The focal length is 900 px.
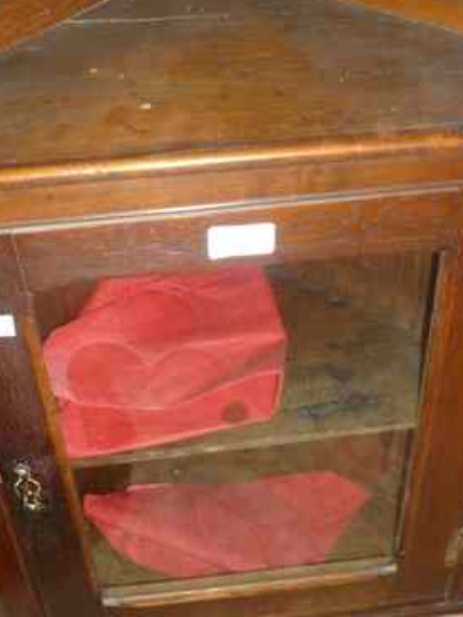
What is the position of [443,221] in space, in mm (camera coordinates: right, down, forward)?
(173, -71, 740)

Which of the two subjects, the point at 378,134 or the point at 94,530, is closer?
the point at 378,134

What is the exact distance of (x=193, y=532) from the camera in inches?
44.5

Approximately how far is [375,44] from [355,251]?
7.7 inches

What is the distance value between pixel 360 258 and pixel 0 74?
36 cm

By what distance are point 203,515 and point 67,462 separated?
0.28 meters

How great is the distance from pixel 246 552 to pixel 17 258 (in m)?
0.57

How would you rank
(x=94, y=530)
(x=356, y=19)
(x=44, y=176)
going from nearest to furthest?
(x=44, y=176)
(x=356, y=19)
(x=94, y=530)

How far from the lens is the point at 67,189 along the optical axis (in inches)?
26.4

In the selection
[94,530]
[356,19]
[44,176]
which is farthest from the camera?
[94,530]

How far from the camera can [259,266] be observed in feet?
2.88

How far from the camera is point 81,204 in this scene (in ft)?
2.24

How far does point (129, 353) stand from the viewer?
0.97 meters

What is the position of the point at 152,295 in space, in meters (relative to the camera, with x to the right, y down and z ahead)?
(-0.09, -0.01, 0.99)

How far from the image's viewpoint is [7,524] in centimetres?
95

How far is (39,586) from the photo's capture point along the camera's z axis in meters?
1.05

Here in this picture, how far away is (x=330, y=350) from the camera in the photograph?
980 millimetres

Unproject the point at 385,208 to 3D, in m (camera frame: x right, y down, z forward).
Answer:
(0.12, -0.08, 0.72)

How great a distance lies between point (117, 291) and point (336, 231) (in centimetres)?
28

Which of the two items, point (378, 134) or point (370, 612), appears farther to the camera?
point (370, 612)

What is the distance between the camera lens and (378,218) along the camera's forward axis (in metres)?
0.73

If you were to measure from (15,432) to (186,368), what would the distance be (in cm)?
20

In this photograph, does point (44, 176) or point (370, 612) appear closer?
point (44, 176)
